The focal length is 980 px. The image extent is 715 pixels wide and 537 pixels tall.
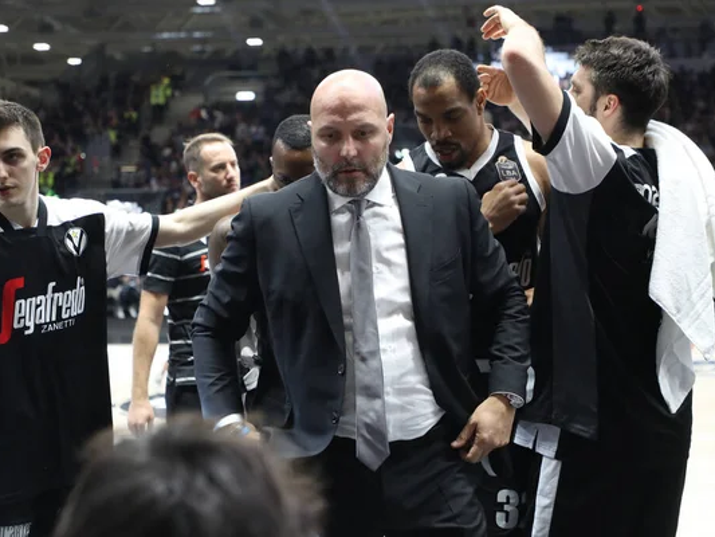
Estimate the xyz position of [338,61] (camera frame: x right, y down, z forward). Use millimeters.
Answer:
(-576, -6352, 29902)

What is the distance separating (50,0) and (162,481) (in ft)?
95.6

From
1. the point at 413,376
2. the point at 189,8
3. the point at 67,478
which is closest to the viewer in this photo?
the point at 413,376

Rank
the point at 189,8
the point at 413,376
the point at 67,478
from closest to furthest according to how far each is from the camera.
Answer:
the point at 413,376, the point at 67,478, the point at 189,8

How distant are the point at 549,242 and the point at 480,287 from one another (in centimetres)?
28

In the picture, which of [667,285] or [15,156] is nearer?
[667,285]

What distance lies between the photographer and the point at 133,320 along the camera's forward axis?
1882 centimetres

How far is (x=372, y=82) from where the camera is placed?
280 centimetres

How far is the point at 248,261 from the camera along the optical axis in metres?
2.82

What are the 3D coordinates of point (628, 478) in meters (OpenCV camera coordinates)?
(0.82, 0.63, 2.95)

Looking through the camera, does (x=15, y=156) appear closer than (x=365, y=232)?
No

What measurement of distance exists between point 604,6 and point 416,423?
27120 millimetres

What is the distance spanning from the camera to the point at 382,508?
8.74 feet

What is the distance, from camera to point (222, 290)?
2.82 metres

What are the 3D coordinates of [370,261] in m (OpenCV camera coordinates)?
(0.04, -0.02, 2.75)

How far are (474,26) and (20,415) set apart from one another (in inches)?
1047

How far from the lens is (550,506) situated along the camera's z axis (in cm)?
302

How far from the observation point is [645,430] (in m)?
2.92

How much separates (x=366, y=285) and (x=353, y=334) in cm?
14

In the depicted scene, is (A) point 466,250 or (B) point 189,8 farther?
(B) point 189,8

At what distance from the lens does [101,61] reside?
3214 cm

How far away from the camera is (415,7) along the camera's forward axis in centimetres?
2778

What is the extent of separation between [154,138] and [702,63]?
52.7ft
